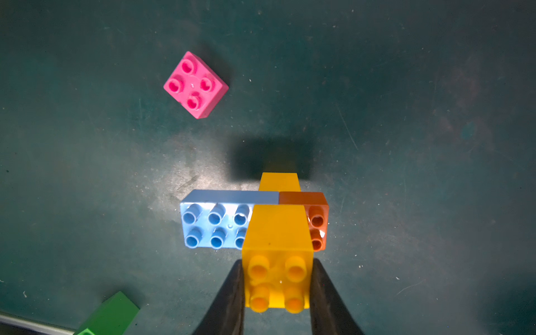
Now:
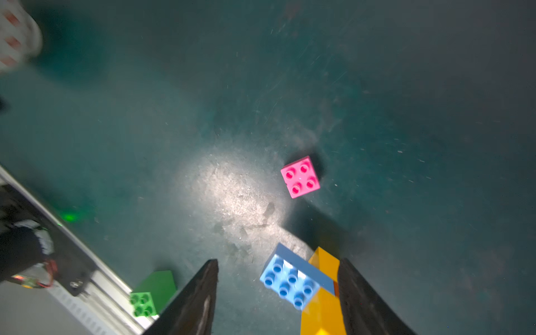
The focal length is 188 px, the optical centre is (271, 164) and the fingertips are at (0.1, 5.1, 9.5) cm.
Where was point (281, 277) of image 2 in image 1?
[206, 226]
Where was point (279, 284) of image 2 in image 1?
[209, 236]
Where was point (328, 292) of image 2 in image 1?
[269, 204]
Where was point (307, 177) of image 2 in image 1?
[200, 79]
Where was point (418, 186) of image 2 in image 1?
[344, 29]
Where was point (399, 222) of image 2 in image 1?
[345, 89]
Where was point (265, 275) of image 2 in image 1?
[186, 235]
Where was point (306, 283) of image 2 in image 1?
[236, 212]
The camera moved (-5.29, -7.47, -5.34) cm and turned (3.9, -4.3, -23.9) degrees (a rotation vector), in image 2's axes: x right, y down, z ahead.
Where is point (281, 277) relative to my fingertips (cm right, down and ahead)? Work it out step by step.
In image 1: (206, 226)
Lens distortion: small
Corrected for the turn = (206, 226) rotated by (-3.9, 4.3, 23.9) degrees = (198, 209)
Shift in x = 198 - 281 = -83 px
Pixels from centre = 198 - 271 = -73 px
Depth = (focal length * move right - pixels from centre * move ahead) / shift = (188 * (-5.29) - (-73) * (-5.34)) / (-83) = (-994.52 - 389.82) / (-83) = -1384.34 / (-83) = 16.7 cm
Right of the camera ~ 0.9 cm
Down from the camera ~ 9.4 cm
Offset = (right, down, depth) - fingertips = (0.9, 9.4, 16.7) - (0.1, 5.1, 9.5) = (0.8, 4.3, 7.2) cm
Between the fingers? no
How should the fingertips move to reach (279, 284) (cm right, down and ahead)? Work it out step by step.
In image 1: (209, 236)
Lens distortion: small
Corrected for the turn = (209, 236) rotated by (-3.9, 4.3, 23.9) degrees = (197, 220)
Shift in x = 197 - 279 = -82 px
Pixels from centre = 197 - 271 = -74 px
Depth = (focal length * move right - pixels from centre * move ahead) / shift = (188 * (-5.29) - (-74) * (-5.34)) / (-82) = (-994.52 - 395.16) / (-82) = -1389.68 / (-82) = 16.9 cm
Right of the camera ~ 0.7 cm
Down from the camera ~ 10.0 cm
Offset = (right, down, depth) - fingertips = (0.7, 10.0, 16.9) - (0.1, 5.1, 9.5) = (0.6, 4.9, 7.4) cm
Between the fingers? no
